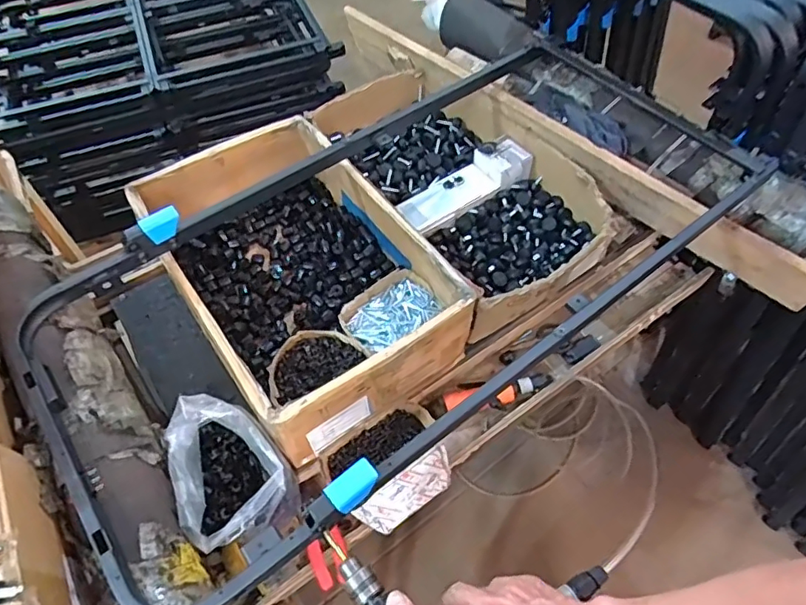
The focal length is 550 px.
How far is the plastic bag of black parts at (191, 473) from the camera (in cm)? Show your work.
Edges: (181, 395), (240, 538)
True span ≈ 20.9 cm
Apparent span = √((240 - 181)² + (538 - 395)²) = 155 px
Distance = focal length · true span / apparent span = 550 · 20.9 / 155 = 74.2 cm
